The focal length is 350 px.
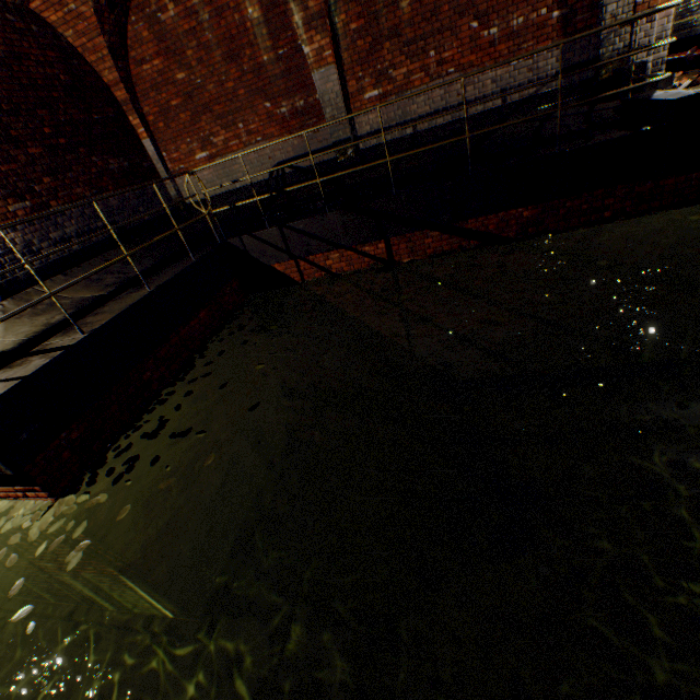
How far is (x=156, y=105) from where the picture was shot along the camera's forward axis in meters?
7.97

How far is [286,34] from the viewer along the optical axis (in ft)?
22.4

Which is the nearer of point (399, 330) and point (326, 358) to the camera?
point (399, 330)

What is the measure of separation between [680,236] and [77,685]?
39.1 ft

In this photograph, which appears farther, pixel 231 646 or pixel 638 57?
pixel 638 57

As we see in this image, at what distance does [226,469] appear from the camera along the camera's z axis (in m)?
6.30

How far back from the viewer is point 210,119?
793 cm

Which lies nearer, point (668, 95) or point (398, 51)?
point (668, 95)

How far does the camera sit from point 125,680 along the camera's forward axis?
529 cm

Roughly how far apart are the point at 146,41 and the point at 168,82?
755 millimetres

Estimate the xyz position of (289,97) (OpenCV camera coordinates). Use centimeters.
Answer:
(-129, -535, 743)

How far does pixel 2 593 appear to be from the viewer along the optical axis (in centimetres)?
664

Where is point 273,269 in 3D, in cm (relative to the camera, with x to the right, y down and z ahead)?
(-158, -168, 729)

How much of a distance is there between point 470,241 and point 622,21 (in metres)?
3.15

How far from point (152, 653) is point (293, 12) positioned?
11029mm

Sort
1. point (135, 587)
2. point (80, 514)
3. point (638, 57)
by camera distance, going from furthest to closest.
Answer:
point (638, 57) → point (135, 587) → point (80, 514)

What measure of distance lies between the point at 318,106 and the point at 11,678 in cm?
1187

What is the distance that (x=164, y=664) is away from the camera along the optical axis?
206 inches

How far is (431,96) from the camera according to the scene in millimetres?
6984

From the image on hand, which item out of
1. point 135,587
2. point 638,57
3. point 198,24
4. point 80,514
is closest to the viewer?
point 80,514

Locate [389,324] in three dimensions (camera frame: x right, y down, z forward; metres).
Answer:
(0.86, -0.55, 7.54)

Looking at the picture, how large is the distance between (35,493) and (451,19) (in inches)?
372

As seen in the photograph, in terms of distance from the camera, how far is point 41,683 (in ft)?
18.6
